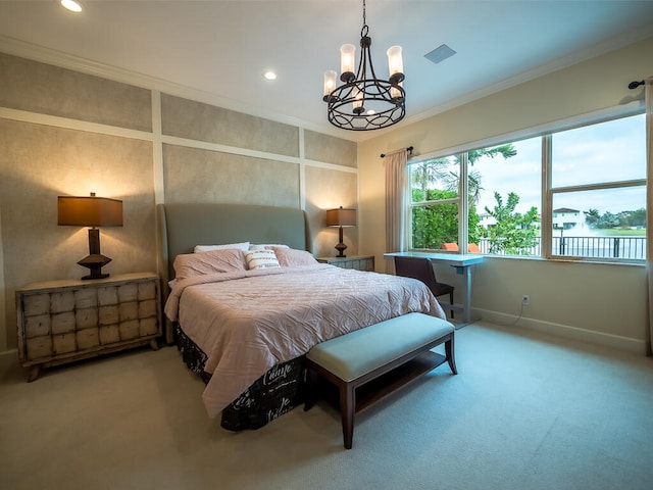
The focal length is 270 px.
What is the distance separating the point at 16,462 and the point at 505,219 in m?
4.59

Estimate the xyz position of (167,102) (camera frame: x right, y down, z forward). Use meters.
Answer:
(-1.86, -1.67, 3.22)

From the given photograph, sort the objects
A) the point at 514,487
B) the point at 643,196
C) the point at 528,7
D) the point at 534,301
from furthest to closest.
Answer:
the point at 534,301, the point at 643,196, the point at 528,7, the point at 514,487

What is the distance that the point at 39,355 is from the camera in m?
2.23

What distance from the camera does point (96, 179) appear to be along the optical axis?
9.27ft

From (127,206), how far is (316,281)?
225cm

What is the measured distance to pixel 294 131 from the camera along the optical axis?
4230 mm

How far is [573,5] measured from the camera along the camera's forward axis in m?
2.12

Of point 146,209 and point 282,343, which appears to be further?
point 146,209

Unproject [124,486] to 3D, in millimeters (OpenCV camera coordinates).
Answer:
(-935, 1119, 1273)

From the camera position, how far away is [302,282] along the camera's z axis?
2496 millimetres

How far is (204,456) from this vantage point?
1.45 metres

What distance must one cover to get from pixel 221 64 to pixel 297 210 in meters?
2.01

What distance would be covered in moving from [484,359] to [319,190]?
10.6 ft

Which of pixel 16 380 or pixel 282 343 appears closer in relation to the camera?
pixel 282 343

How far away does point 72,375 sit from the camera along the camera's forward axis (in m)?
2.31

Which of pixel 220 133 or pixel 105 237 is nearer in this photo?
pixel 105 237

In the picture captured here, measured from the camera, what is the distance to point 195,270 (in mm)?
2777

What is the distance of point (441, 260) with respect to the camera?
3.35 m

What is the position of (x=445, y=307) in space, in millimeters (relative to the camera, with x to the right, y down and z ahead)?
(1550, 818, 3580)

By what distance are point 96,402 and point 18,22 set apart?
3047 mm

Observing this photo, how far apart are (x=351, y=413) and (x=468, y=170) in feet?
11.4

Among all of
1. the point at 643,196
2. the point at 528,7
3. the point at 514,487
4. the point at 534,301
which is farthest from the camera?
the point at 534,301
